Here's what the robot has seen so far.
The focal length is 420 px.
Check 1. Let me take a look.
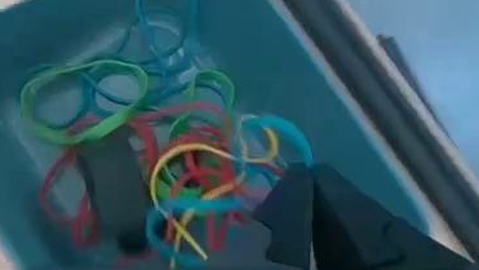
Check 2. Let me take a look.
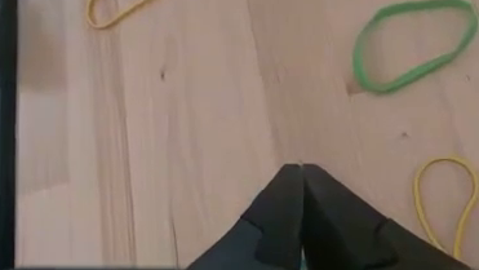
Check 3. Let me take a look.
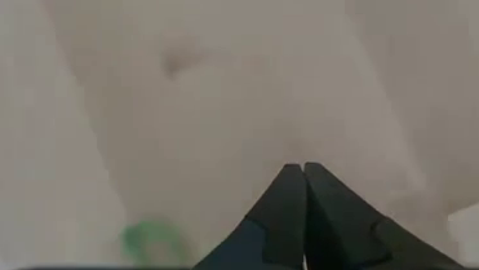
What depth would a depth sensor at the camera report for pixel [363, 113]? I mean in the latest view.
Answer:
194 mm
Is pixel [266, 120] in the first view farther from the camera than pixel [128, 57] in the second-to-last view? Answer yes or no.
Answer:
no
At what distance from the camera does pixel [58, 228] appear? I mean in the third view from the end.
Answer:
204 mm
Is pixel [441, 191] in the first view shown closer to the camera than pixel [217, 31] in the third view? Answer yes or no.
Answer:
no
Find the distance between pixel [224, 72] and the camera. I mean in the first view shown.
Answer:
232 mm
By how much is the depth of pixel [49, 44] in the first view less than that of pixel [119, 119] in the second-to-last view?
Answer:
64 mm
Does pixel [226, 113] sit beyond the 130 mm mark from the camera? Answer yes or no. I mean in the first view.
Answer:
yes
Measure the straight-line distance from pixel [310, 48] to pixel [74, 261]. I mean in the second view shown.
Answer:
191 mm
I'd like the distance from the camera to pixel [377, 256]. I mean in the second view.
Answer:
62 mm
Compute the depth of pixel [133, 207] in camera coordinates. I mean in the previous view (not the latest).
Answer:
255 mm
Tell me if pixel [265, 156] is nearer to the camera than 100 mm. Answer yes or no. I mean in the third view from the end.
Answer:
no
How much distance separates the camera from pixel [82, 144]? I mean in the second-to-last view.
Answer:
280 mm
